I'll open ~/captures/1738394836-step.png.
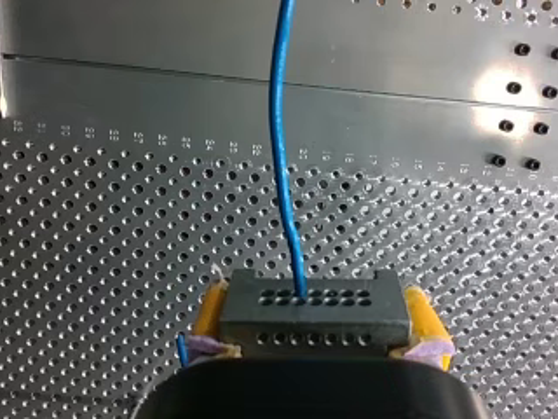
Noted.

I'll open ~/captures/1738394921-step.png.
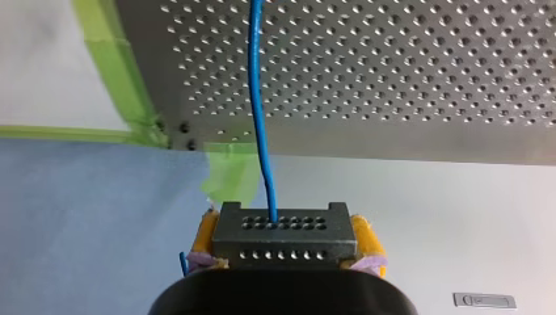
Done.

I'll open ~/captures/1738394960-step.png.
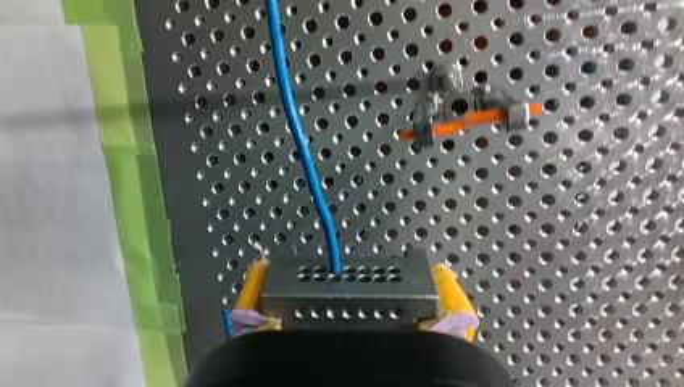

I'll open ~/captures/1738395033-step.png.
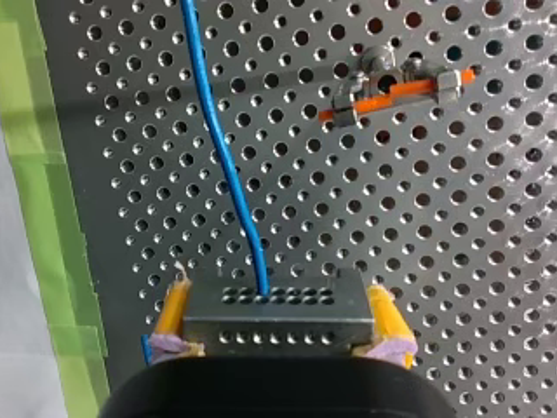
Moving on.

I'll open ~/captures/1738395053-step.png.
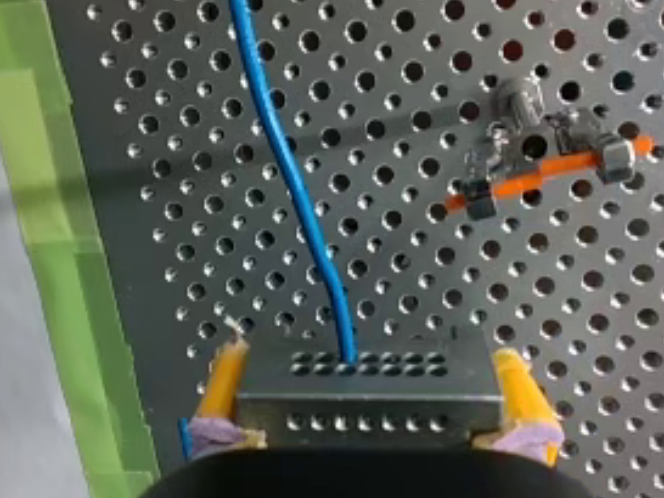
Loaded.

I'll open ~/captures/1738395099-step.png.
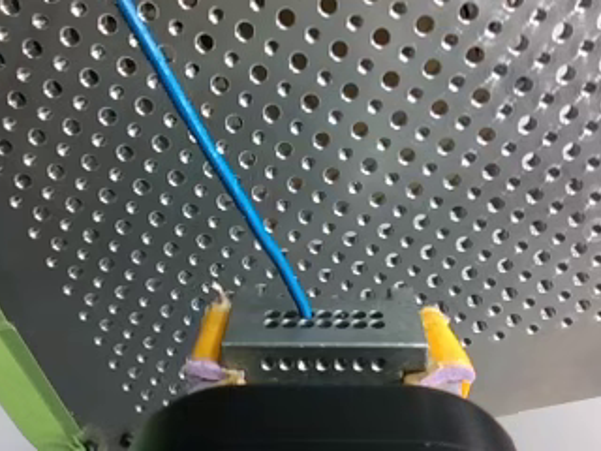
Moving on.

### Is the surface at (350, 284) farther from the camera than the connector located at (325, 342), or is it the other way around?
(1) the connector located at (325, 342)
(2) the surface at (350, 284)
(2) the surface at (350, 284)

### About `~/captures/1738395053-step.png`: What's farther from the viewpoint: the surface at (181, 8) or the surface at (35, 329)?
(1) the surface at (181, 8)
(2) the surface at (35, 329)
(2) the surface at (35, 329)

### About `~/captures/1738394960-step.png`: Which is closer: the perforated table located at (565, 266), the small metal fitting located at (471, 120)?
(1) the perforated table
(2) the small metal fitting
(2) the small metal fitting

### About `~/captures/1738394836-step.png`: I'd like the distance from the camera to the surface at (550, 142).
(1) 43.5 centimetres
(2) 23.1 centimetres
(1) 43.5 centimetres

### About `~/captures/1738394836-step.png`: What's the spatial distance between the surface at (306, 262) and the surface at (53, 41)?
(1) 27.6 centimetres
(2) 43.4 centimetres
(1) 27.6 centimetres

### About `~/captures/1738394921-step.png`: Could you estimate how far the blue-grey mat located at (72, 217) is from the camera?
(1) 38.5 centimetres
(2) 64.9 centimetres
(2) 64.9 centimetres

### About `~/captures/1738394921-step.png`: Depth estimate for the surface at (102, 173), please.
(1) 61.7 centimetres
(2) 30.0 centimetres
(1) 61.7 centimetres

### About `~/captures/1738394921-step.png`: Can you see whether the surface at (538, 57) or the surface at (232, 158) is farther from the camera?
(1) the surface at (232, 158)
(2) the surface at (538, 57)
(1) the surface at (232, 158)

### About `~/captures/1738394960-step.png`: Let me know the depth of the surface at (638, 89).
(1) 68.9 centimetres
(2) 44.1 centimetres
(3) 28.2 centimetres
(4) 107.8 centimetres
(3) 28.2 centimetres

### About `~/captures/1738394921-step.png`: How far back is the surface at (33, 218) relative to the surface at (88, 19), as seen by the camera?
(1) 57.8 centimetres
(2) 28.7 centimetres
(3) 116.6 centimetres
(2) 28.7 centimetres

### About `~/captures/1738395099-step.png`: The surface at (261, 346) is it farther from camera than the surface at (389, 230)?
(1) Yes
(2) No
(2) No

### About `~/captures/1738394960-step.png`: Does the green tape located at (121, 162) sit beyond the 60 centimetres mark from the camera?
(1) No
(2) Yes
(1) No

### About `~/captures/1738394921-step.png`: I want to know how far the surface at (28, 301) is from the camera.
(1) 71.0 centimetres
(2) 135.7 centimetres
(1) 71.0 centimetres

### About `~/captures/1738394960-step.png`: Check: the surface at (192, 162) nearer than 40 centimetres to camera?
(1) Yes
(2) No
(1) Yes

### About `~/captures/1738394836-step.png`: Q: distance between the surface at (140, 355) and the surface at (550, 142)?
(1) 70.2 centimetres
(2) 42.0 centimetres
(2) 42.0 centimetres

